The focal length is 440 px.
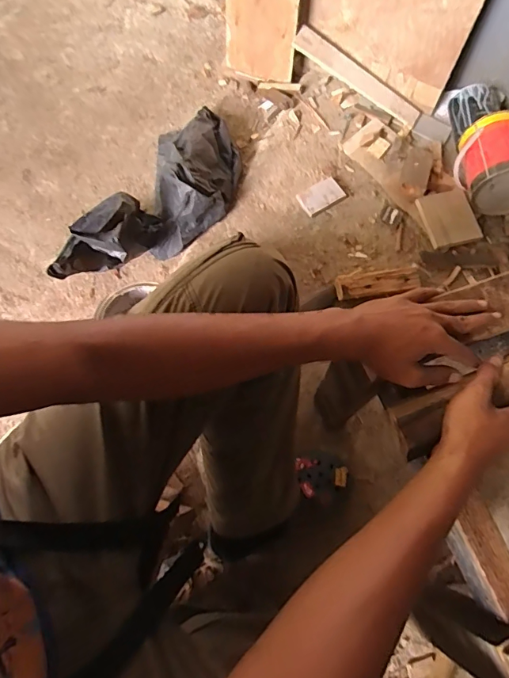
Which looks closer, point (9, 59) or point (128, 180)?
point (128, 180)

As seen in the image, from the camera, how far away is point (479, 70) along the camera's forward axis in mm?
980

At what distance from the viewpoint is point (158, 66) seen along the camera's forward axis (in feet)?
3.686

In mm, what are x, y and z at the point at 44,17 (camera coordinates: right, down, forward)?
(-559, -860, 1149)

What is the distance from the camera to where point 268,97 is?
1077 mm

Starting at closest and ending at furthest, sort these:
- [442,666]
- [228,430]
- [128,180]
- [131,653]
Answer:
[131,653]
[228,430]
[442,666]
[128,180]

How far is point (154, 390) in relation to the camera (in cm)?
41.0

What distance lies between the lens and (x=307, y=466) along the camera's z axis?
76.5 centimetres

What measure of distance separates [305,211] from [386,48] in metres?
0.434

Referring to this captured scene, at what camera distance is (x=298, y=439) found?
797 millimetres

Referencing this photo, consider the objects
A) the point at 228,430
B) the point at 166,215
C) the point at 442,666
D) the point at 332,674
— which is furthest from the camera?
the point at 166,215

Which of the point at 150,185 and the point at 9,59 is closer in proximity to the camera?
the point at 150,185

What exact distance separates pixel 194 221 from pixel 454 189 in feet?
1.968

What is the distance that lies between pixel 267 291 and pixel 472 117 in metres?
0.825

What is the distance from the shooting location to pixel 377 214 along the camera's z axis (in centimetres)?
96.5

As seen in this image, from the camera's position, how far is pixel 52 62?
112.2cm

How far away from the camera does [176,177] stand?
0.851 meters

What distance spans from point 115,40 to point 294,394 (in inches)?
44.28

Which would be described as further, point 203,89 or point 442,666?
point 203,89

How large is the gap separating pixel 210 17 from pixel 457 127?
77.1 centimetres

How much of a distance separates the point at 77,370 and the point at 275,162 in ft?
2.625

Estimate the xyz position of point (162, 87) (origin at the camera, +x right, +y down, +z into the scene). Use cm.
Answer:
(-23.7, -65.2, 111.4)

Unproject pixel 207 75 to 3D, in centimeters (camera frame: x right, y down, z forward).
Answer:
(-12.1, -68.6, 110.9)
